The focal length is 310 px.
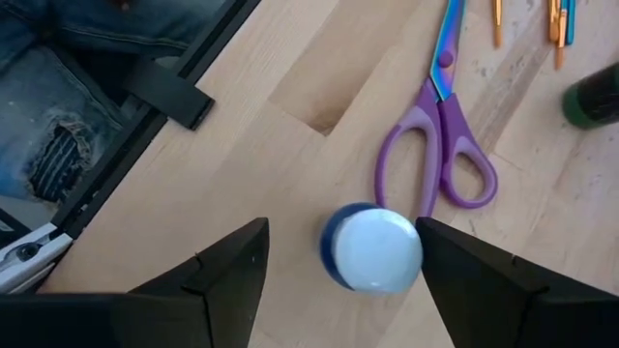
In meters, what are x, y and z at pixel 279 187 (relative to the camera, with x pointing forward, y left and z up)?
(0.200, 0.020, -0.006)

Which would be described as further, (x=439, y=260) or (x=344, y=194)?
(x=344, y=194)

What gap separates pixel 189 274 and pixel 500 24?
0.825 ft

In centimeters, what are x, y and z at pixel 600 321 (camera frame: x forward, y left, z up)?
(4.5, -4.2, -2.1)

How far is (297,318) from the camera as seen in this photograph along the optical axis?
18.9 centimetres

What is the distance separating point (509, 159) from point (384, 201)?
9.0 centimetres

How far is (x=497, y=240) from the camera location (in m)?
0.197

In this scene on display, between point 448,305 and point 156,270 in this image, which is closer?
point 448,305

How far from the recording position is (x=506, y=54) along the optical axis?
0.213 metres

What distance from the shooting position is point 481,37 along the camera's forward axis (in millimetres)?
215

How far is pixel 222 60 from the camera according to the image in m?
0.212

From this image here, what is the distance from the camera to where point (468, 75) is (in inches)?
8.31

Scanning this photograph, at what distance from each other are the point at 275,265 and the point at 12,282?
13.9 cm

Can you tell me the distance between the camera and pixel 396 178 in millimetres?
201

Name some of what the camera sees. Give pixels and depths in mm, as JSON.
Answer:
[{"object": "purple scissors", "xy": [445, 135], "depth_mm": 197}, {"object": "white-capped bottle", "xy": [372, 247], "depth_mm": 94}]

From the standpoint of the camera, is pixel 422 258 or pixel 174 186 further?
pixel 174 186

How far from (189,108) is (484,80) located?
0.197m

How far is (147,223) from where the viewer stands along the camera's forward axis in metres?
0.195
